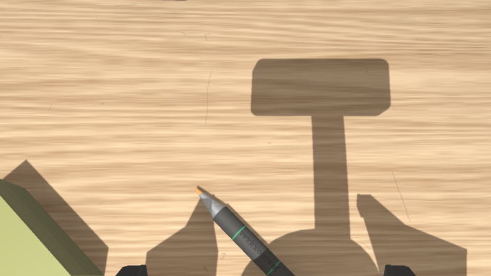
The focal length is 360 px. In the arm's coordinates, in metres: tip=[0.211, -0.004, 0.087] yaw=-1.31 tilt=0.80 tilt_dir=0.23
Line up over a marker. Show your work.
Marker: pixel (261, 254)
Where the gripper would land if lowered vertically: (261, 272)
Error right in the picture ~ 0.001 m
Error up in the picture ~ 0.010 m
Picture right, in the arm's axes = (cos(yaw), sin(yaw)) = (cos(-1.31), sin(-1.31)) = (0.258, -0.966)
Picture up, in the arm's axes = (-sin(yaw), cos(yaw)) = (0.966, 0.258)
Move = error right * picture right + error up * picture up = 0.001 * (0.258, -0.966) + 0.010 * (0.966, 0.258) = (0.010, 0.002) m
Goal = tip + move = (0.211, -0.004) + (0.010, 0.002) = (0.221, -0.002) m
Length of the move = sqrt(0.010**2 + 0.002**2) = 0.010 m
Lined up already (within 0.02 m)? 0.010 < 0.02, so yes
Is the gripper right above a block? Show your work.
Block: pixel (25, 251)
Where the gripper would land if lowered vertically: (261, 272)
Error right in the picture ~ -0.114 m
Error up in the picture ~ 0.011 m
Picture right, in the arm's axes = (cos(yaw), sin(yaw)) = (cos(-1.31), sin(-1.31)) = (0.258, -0.966)
Picture up, in the arm's axes = (-sin(yaw), cos(yaw)) = (0.966, 0.258)
Move = error right * picture right + error up * picture up = -0.114 * (0.258, -0.966) + 0.011 * (0.966, 0.258) = (-0.019, 0.113) m
Goal = tip + move = (0.211, -0.004) + (-0.019, 0.113) = (0.192, 0.109) m
Length of the move = sqrt((-0.019)**2 + 0.113**2) = 0.115 m
Lined up (within 0.02 m)? 0.115 >= 0.02, so no
